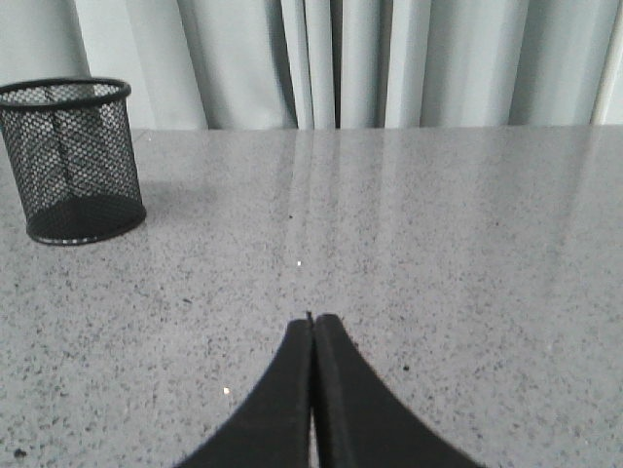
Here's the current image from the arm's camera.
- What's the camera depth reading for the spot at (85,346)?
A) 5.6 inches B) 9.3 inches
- B
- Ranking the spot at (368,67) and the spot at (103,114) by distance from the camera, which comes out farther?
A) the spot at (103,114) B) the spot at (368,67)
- B
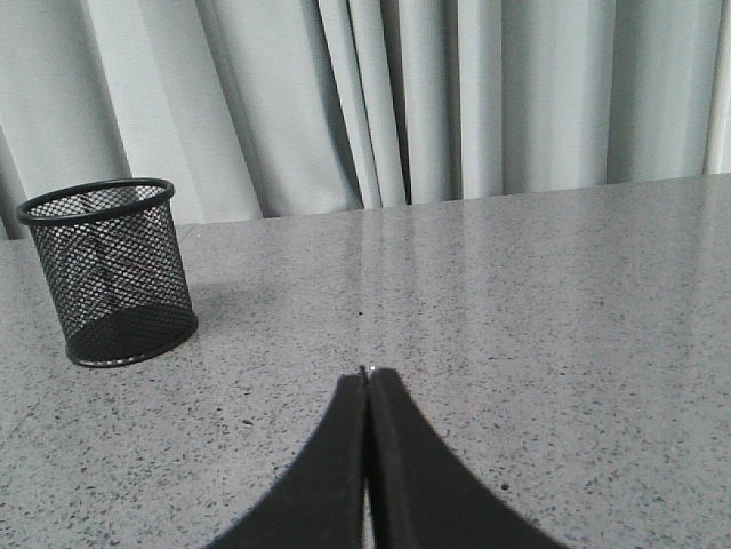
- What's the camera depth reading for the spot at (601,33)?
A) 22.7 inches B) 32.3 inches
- A
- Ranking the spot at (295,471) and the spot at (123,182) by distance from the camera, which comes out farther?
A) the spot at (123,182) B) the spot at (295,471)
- A
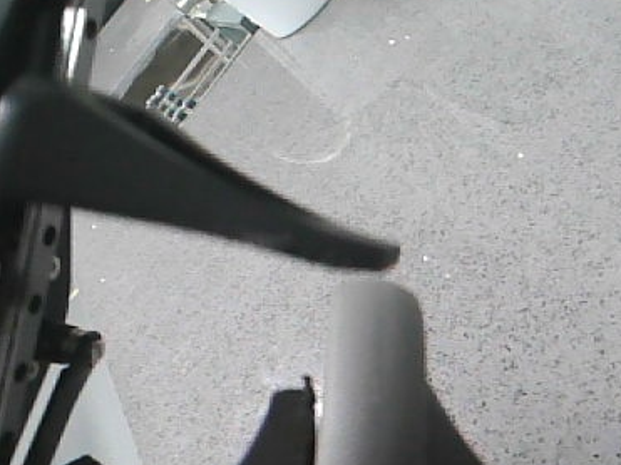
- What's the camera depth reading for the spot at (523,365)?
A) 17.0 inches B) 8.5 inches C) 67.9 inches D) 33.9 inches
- A
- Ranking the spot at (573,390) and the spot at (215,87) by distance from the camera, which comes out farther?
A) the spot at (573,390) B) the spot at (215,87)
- B
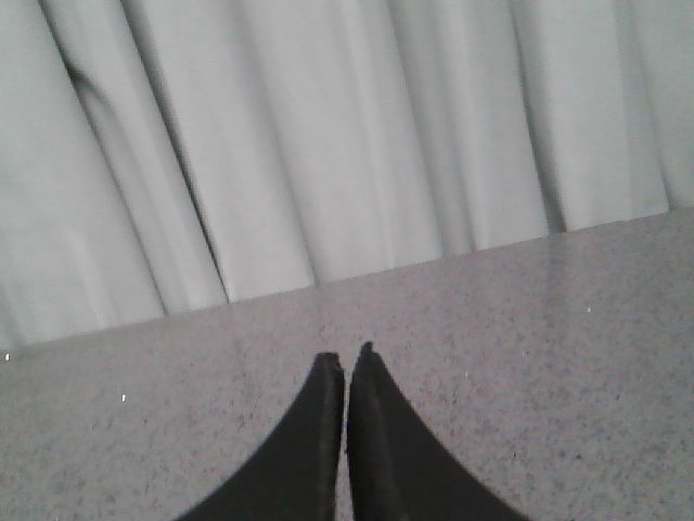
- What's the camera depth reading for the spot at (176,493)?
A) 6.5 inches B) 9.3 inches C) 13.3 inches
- C
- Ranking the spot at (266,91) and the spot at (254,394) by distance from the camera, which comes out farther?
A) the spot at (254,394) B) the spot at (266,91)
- B
